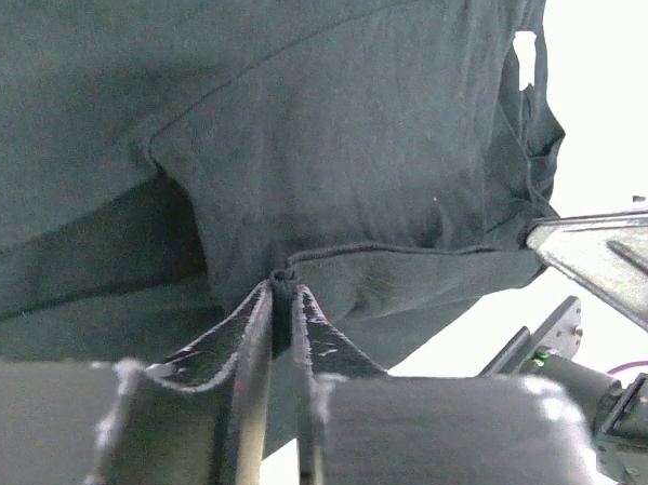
Q: The black cloth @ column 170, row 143 sits on which side of the fingers, left or right?
[A] left
[B] right
A: A
Q: By how much should the gripper move forward to bring its tips level with the black cloth?
[A] 26 mm
[B] 38 mm
A: B
